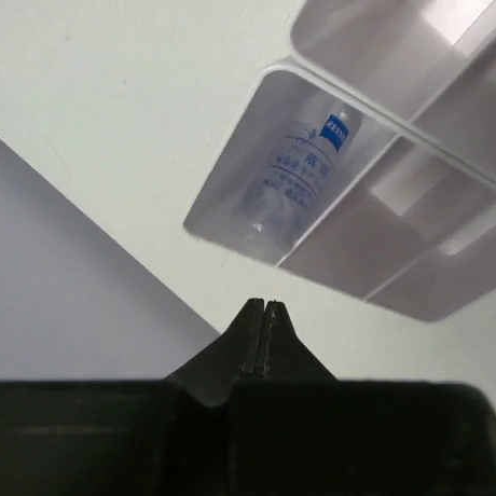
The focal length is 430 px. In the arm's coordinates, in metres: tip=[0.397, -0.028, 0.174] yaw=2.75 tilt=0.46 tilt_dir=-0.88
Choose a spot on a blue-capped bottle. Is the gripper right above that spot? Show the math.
Blue-capped bottle: at (295, 175)
Spot straight below the gripper: (322, 227)
Gap right in the picture ≈ -0.019 m
Gap up in the picture ≈ 0.015 m
Picture right, in the arm's axes = (cos(yaw), sin(yaw)) = (cos(2.75), sin(2.75)) = (-0.924, 0.382)
Picture up, in the arm's axes = (-sin(yaw), cos(yaw)) = (-0.382, -0.924)
Move = gap right × picture right + gap up × picture up = -0.019 × (-0.924, 0.382) + 0.015 × (-0.382, -0.924) = (0.012, -0.021) m
New position = tip + move = (0.397, -0.028) + (0.012, -0.021) = (0.409, -0.049) m
Length of the move = √(0.012² + (-0.021)²) = 0.024 m
Lined up (within 0.02 m)? 0.024 ≥ 0.02, so no
